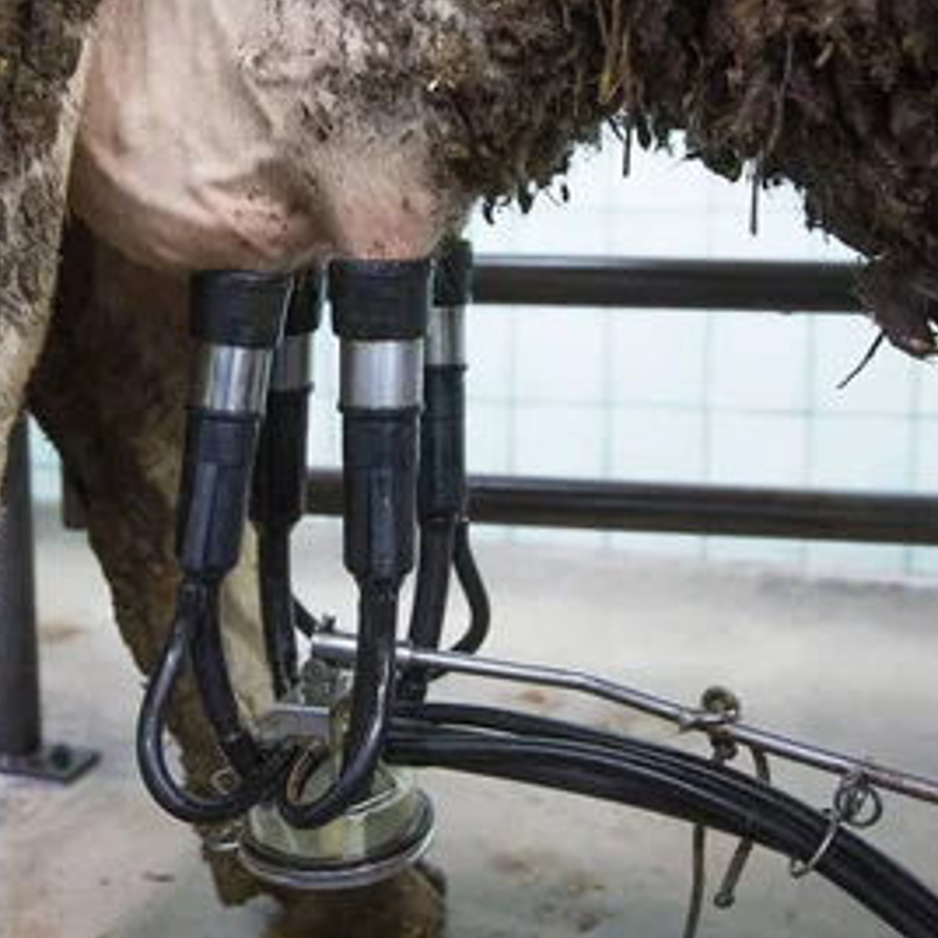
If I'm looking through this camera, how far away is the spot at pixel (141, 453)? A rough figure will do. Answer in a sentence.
The spot at pixel (141, 453) has a depth from the camera of 1.4 m.
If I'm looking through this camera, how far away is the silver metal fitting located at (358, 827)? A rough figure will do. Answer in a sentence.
The silver metal fitting located at (358, 827) has a depth from the camera of 1.3 m.
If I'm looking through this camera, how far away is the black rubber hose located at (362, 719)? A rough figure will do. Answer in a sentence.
The black rubber hose located at (362, 719) has a depth from the camera of 1.2 m.
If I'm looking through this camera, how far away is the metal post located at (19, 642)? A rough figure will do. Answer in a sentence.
The metal post located at (19, 642) has a depth from the camera of 1.8 m.
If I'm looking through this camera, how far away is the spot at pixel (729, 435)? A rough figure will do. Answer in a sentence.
The spot at pixel (729, 435) has a depth from the camera of 2.5 m.
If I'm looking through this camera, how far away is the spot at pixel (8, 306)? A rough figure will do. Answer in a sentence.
The spot at pixel (8, 306) has a depth from the camera of 1.1 m.
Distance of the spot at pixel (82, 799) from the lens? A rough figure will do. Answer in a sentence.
The spot at pixel (82, 799) sits 1.7 m from the camera.
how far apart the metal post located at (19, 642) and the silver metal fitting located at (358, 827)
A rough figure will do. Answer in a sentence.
From the metal post located at (19, 642) to the silver metal fitting located at (358, 827) it is 0.6 m.
